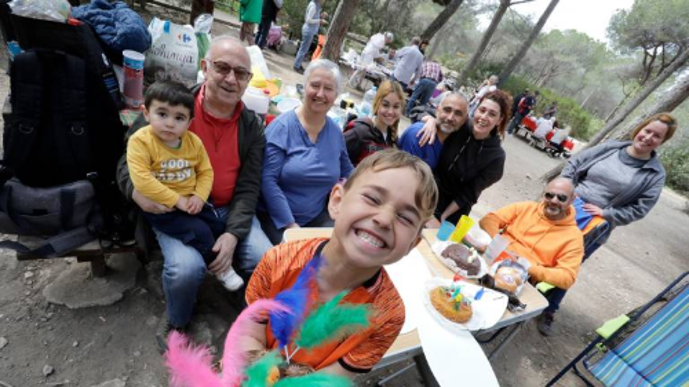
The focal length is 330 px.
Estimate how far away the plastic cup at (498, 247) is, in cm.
235.5
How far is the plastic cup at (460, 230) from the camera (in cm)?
242.9
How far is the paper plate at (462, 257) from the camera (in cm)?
221.0
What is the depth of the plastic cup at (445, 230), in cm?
247.5
